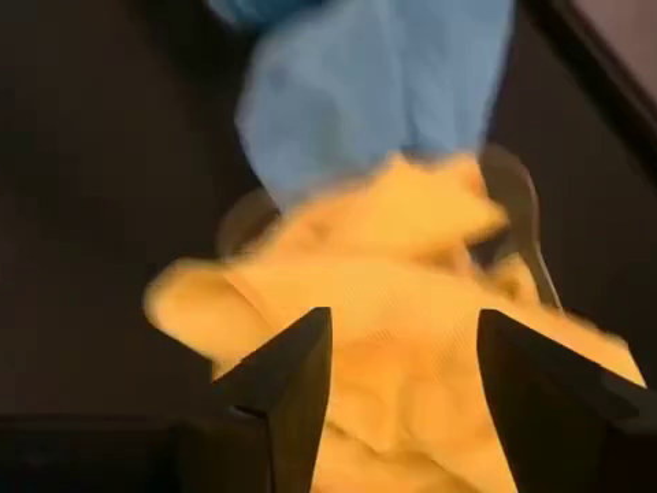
farther target (point (513, 163), point (419, 344)): Point (513, 163).
point (171, 89) distance from lens: 0.406 m.
proximity winner point (557, 44) vs point (604, 258): Point (604, 258).
direct distance point (171, 89)–point (574, 318): 0.380 m.
camera depth of point (641, 184): 0.325 m.
point (604, 258) → point (419, 344) length: 0.212 m.
camera range to point (574, 318): 0.298 m.
